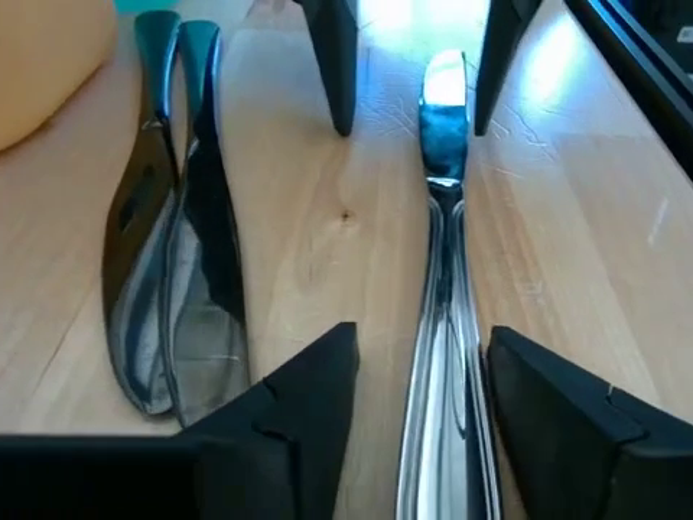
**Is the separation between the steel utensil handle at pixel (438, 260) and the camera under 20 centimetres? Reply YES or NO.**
YES

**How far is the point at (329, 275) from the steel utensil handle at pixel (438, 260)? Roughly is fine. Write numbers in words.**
three centimetres

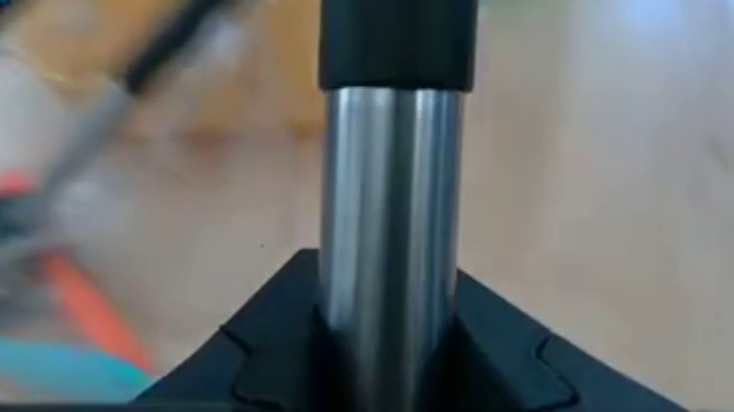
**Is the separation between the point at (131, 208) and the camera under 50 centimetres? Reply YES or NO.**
YES

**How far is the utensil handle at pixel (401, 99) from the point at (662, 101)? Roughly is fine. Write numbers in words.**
twenty-six centimetres

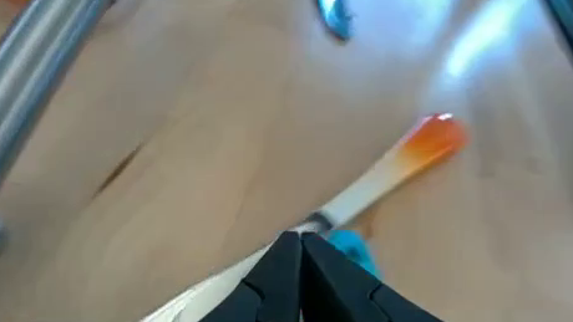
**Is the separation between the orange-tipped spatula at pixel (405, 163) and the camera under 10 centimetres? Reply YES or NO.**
NO

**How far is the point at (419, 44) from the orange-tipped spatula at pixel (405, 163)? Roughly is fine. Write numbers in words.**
twelve centimetres

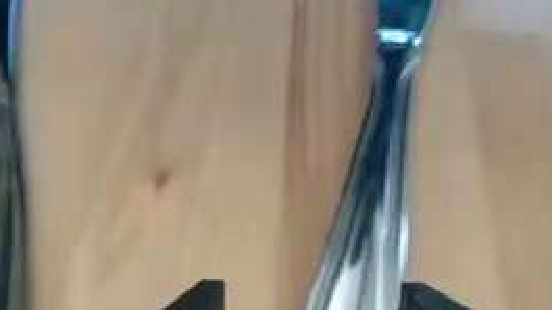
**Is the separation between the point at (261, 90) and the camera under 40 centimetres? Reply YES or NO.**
YES

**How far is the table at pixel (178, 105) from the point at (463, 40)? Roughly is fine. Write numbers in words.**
eight centimetres

